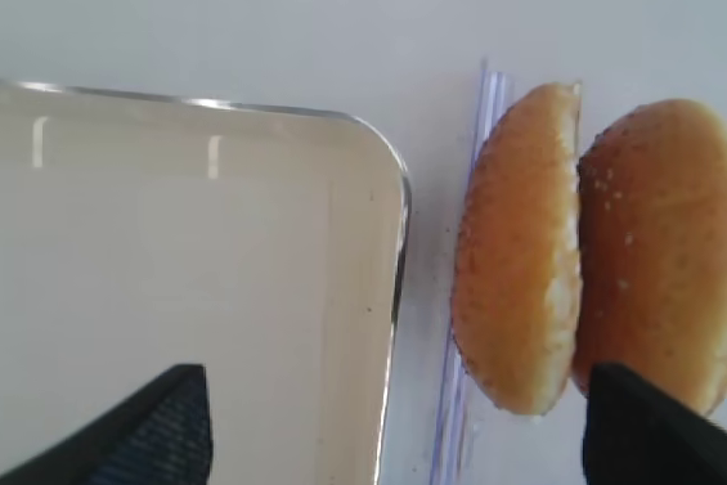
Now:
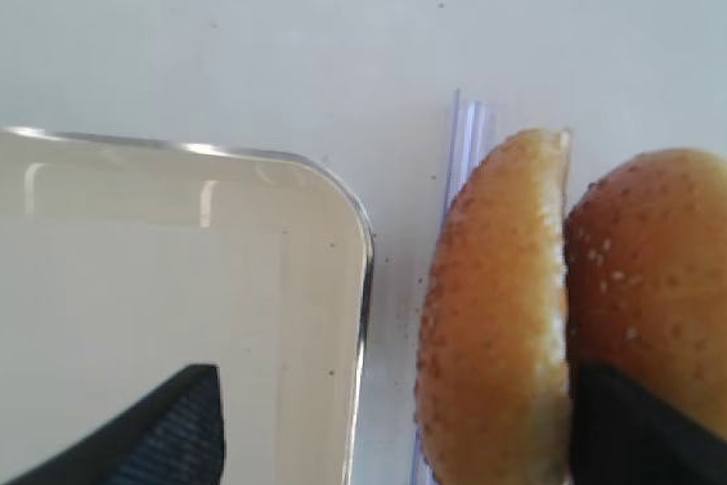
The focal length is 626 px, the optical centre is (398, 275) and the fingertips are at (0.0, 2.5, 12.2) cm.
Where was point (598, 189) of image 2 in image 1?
[604, 135]
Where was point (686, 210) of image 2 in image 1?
[674, 141]
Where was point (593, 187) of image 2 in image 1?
[600, 135]
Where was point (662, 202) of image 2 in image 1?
[655, 137]
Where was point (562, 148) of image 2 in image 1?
[575, 96]
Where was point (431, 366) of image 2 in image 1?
[468, 264]
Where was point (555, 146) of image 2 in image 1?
[569, 93]
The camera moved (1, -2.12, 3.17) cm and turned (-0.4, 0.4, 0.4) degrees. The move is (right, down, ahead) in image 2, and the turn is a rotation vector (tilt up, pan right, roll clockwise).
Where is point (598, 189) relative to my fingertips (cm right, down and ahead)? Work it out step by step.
In image 1: (604, 135)
Lens distortion: small
Without the rotation = (604, 135) rotated by (0.4, -0.4, -0.4) degrees = (598, 129)
Parallax in y = 129 - 189 = -60 px
Pixels from centre = 129 - 275 = -146 px
Depth = (focal length * move down - pixels from centre * move ahead) / parallax = (626 * (-2.12) - (-146) * 3.17) / (-60) = (-1327.12 - (-462.82)) / (-60) = -864.3 / (-60) = 14.4 cm
Right of the camera = (x - centre x) * depth / focal length = (598 - 398) * 14.4 / 626 = 4.6 cm
Down from the camera = (y - centre y) * depth / focal length = (189 - 275) * 14.4 / 626 = -2.0 cm
Offset = (right, down, depth) - fingertips = (4.6, -2.0, 14.4) - (0.0, 2.5, 12.2) = (4.6, -4.5, 2.2) cm
Between the fingers? no
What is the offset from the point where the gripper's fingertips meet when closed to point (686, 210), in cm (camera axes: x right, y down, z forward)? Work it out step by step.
In image 1: (674, 141)
Lens distortion: small
Without the rotation = (674, 141) rotated by (0.4, -0.4, -0.4) degrees = (668, 135)
Parallax in y = 135 - 210 = -75 px
Pixels from centre = 135 - 275 = -140 px
Depth = (focal length * move down - pixels from centre * move ahead) / parallax = (626 * (-2.12) - (-140) * 3.17) / (-75) = (-1327.12 - (-443.8)) / (-75) = -883.32 / (-75) = 11.8 cm
Right of the camera = (x - centre x) * depth / focal length = (686 - 398) * 11.8 / 626 = 5.4 cm
Down from the camera = (y - centre y) * depth / focal length = (210 - 275) * 11.8 / 626 = -1.2 cm
Offset = (right, down, depth) - fingertips = (5.4, -1.2, 11.8) - (0.0, 2.5, 12.2) = (5.4, -3.7, -0.4) cm
Between the fingers? no
